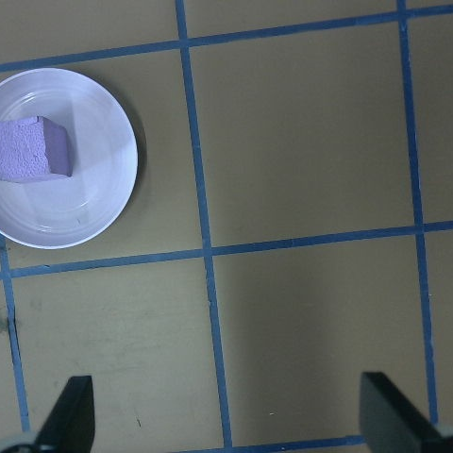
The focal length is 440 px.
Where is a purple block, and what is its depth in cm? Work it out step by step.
Pixel: (30, 145)
Opposite edges: (26, 118), (34, 181)
Apparent span = sqrt((34 - 26)^2 + (181 - 118)^2) = 64 px
Physical span ≈ 6.4 cm
Depth = focal length * physical span / apparent span = 440 * 6.4 / 64 = 44.0 cm
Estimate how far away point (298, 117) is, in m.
0.493
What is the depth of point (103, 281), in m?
0.514
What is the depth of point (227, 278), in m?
0.506
